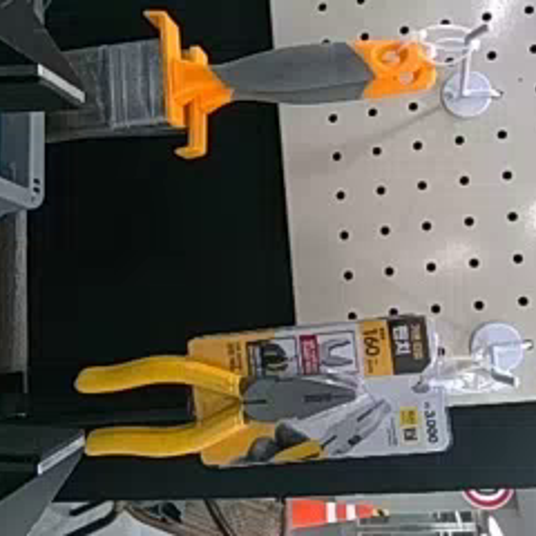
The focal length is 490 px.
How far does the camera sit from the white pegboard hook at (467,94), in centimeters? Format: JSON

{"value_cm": 34}

